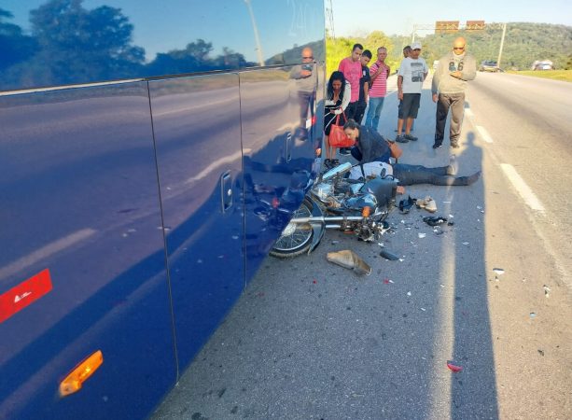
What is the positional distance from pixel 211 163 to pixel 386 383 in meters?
1.79

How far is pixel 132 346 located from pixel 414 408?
1.76m

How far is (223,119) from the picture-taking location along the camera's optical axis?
7.32 feet

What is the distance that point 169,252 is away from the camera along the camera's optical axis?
1.81 metres

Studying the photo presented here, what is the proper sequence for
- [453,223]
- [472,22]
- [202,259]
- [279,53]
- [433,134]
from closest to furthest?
[202,259] < [279,53] < [453,223] < [433,134] < [472,22]

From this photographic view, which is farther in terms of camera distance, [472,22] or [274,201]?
[472,22]

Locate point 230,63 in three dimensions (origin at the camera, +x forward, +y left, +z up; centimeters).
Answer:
(231, 31, 81)

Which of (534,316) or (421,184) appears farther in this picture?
(421,184)

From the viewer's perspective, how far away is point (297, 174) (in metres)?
4.09

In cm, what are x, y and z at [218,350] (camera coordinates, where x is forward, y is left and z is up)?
(298, 48, -101)

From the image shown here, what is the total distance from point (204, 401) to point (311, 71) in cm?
322

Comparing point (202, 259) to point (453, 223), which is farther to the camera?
point (453, 223)

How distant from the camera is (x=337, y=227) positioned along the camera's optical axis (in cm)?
469

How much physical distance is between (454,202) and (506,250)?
4.97 feet

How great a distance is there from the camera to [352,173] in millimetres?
5637

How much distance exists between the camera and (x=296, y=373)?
275cm

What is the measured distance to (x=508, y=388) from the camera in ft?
8.72

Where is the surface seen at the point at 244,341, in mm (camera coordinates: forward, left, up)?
(3072, 311, -970)

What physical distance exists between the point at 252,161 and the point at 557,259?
11.8 feet

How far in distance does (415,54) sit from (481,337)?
762 centimetres

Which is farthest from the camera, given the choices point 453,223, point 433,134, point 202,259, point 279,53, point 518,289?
point 433,134

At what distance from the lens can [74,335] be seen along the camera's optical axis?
133 centimetres

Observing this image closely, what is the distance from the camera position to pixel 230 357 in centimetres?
291
